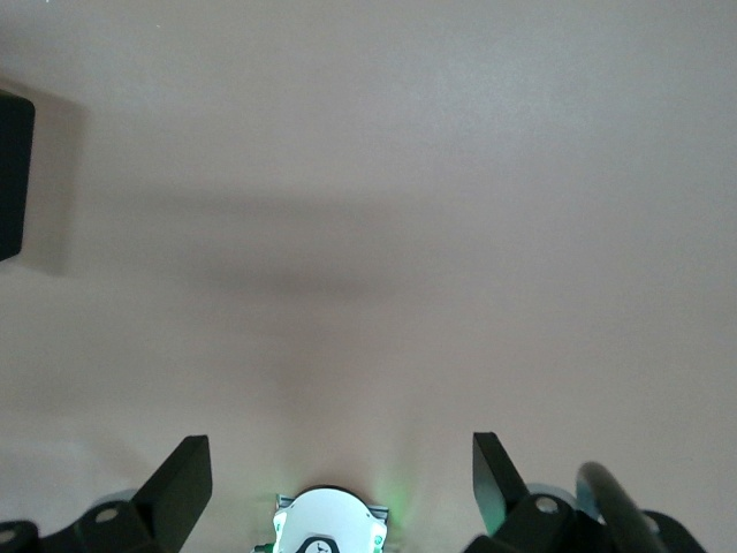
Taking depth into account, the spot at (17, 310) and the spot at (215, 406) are 34 cm apart.
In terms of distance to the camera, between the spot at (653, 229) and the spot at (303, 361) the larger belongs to the spot at (303, 361).
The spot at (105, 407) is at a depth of 72 cm.
